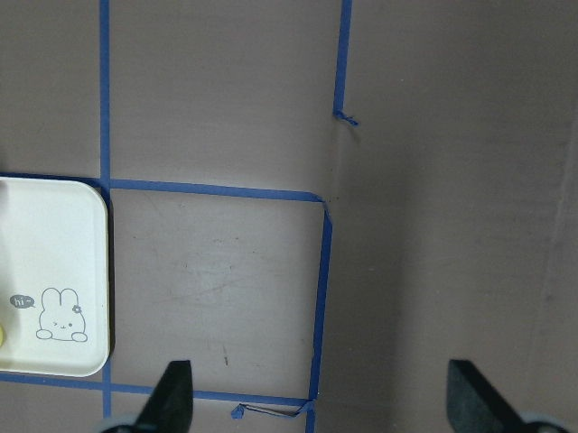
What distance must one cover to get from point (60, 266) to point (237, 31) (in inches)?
12.45

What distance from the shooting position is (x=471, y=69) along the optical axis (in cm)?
41.4

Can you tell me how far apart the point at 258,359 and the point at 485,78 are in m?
0.383

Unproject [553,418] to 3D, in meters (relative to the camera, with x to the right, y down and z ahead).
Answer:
(0.301, 0.230, 0.479)

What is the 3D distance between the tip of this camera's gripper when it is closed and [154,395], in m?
0.066

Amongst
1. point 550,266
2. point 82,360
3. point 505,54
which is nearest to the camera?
point 505,54

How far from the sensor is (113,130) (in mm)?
435

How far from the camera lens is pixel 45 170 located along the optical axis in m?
0.445

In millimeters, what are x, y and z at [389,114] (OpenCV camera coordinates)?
(99, -106, 424)

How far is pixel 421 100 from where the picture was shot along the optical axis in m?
0.421

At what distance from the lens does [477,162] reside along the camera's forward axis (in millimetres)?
430

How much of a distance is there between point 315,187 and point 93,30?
27.3 centimetres

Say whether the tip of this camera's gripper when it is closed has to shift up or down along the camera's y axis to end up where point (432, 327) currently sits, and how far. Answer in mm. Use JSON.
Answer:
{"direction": "down", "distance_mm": 63}

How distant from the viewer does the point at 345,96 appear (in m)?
0.422

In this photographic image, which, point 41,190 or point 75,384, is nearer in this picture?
point 41,190

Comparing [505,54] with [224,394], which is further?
[224,394]

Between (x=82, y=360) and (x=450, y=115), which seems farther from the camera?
(x=82, y=360)

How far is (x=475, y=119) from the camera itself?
0.423 metres

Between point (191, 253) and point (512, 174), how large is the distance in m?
0.348

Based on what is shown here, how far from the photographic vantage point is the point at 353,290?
458 millimetres

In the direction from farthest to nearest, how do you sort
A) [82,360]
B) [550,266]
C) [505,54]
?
[82,360] > [550,266] > [505,54]

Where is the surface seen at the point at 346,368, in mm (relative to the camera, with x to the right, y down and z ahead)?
(62, 170, 475)

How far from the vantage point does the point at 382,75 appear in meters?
0.417

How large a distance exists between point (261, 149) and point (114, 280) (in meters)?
0.219

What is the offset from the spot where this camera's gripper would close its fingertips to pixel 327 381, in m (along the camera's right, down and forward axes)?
(0.029, 0.129, 0.318)

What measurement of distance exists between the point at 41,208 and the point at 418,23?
1.427 feet

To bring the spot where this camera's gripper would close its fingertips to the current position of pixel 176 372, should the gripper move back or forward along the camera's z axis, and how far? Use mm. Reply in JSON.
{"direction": "back", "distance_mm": 26}
